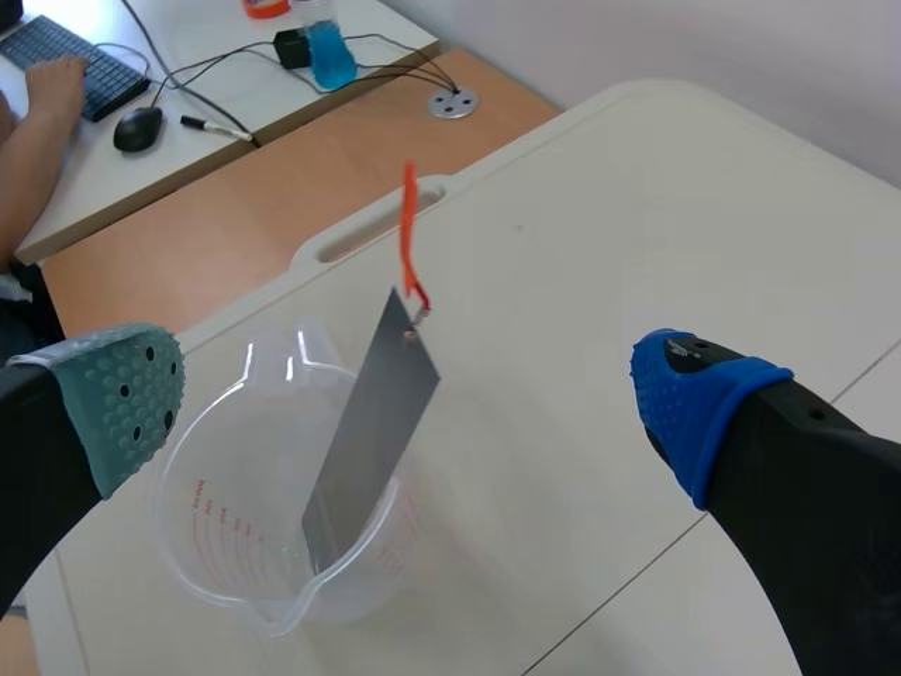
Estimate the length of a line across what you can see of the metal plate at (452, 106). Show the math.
Real span ≈ 7.4 cm
Edge pixels: (428, 105), (477, 101)
Apparent span = sqrt((477 - 428)^2 + (105 - 101)^2) = 49 px
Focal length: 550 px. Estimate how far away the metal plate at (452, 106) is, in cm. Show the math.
Depth = focal length * real span / apparent span = 550 * 7.4 / 49 = 83.1 cm
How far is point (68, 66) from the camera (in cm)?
84.0
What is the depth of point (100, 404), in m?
0.089
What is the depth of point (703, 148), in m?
0.396
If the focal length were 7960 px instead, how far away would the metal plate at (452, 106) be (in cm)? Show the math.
Depth = focal length * real span / apparent span = 7960 * 7.4 / 49 = 1202.1 cm
